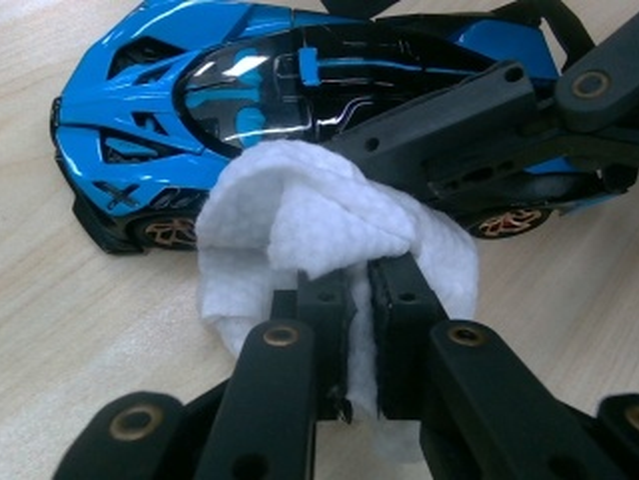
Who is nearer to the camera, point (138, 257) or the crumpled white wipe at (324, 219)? The crumpled white wipe at (324, 219), by the look of it.
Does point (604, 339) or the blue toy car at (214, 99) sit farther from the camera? My answer is point (604, 339).
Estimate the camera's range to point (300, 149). Approximately 7.5cm.
